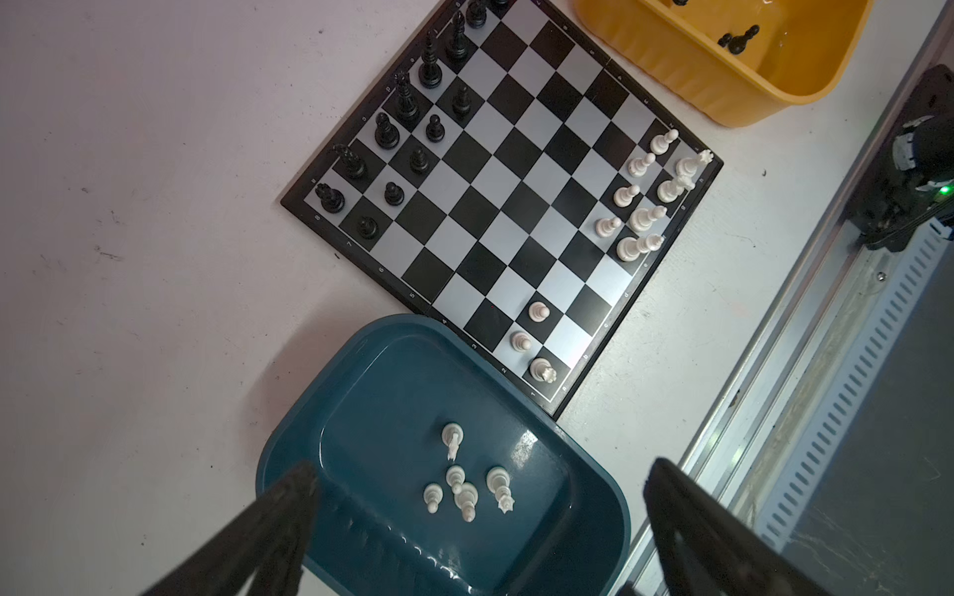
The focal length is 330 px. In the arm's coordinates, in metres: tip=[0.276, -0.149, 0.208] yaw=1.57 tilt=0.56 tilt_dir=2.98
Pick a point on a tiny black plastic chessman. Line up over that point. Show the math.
Tiny black plastic chessman: pixel (385, 133)
Spot straight below the gripper: (453, 376)
Gap right in the picture ≈ -0.054 m
Gap up in the picture ≈ 0.183 m
Picture right, in the arm's axes = (cos(yaw), sin(yaw)) = (cos(1.57), sin(1.57)) = (0.001, 1.000)
Picture up, in the arm's axes = (-sin(yaw), cos(yaw)) = (-1.000, 0.001)
Move = gap right × picture right + gap up × picture up = -0.054 × (0.001, 1.000) + 0.183 × (-1.000, 0.001) = (-0.183, -0.054) m
Target = tip + move = (0.276, -0.149) + (-0.183, -0.054) = (0.093, -0.203) m
Distance to move = √((-0.183)² + (-0.054)²) = 0.191 m
Lined up already (within 0.02 m)? 0.191 ≥ 0.02, so no
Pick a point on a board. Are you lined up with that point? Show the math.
Board: pixel (488, 243)
Spot straight below the gripper: (453, 376)
Gap right in the picture ≈ 0.030 m
Gap up in the picture ≈ 0.107 m
Picture right, in the arm's axes = (cos(yaw), sin(yaw)) = (cos(1.57), sin(1.57)) = (0.001, 1.000)
Picture up, in the arm's axes = (-sin(yaw), cos(yaw)) = (-1.000, 0.001)
Move = gap right × picture right + gap up × picture up = 0.030 × (0.001, 1.000) + 0.107 × (-1.000, 0.001) = (-0.107, 0.030) m
Target = tip + move = (0.276, -0.149) + (-0.107, 0.030) = (0.169, -0.119) m
Distance to move = √((-0.107)² + 0.030²) = 0.111 m
Lined up (within 0.02 m)? 0.111 ≥ 0.02, so no
